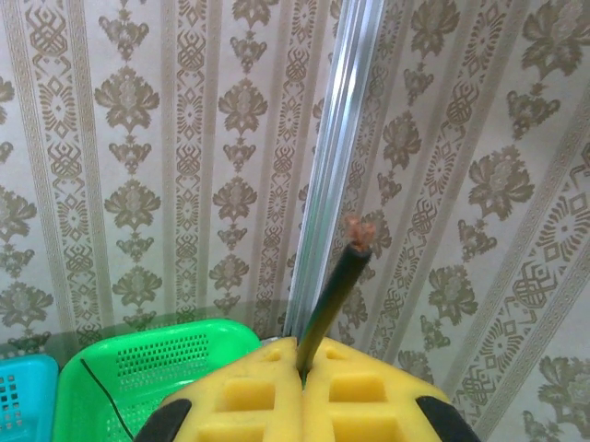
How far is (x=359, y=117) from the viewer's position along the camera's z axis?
20.55 inches

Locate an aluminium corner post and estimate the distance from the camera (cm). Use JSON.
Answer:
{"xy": [332, 138], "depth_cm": 54.2}

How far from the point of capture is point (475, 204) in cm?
37.3

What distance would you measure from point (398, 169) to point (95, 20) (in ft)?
1.248

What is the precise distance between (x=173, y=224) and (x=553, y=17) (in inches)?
18.88

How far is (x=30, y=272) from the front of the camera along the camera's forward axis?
45.3cm

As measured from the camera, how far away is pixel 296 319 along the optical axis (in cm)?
70.2

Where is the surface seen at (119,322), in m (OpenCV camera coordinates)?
(-0.273, 0.156, 0.547)

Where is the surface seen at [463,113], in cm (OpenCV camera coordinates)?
(17.4, -11.2, 37.5)

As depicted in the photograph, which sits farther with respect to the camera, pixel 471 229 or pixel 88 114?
pixel 88 114

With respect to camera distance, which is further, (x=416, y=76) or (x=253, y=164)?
(x=253, y=164)

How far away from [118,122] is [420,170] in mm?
364

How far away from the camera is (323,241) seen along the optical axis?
2.033ft

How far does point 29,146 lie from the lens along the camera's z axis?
0.392 m

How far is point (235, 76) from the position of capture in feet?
1.501

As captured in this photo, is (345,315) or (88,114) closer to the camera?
(88,114)

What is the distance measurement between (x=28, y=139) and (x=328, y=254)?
0.448 m

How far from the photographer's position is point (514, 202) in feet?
1.104
